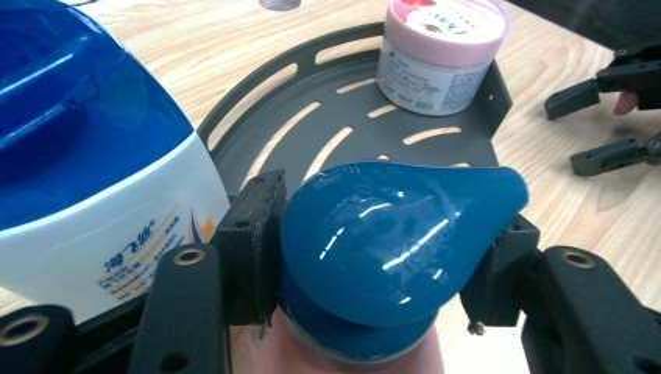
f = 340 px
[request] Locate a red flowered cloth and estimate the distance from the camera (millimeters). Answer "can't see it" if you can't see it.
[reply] can't see it
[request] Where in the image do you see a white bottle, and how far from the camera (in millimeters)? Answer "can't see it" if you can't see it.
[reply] (84, 173), 62 millimeters
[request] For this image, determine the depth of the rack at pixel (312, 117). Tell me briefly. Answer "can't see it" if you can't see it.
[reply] From where the picture was taken, the rack at pixel (312, 117) is about 285 millimeters away.
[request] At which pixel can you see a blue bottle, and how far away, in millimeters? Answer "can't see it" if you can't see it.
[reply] (390, 240), 64 millimeters
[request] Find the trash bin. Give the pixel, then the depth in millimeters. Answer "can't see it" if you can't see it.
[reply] can't see it
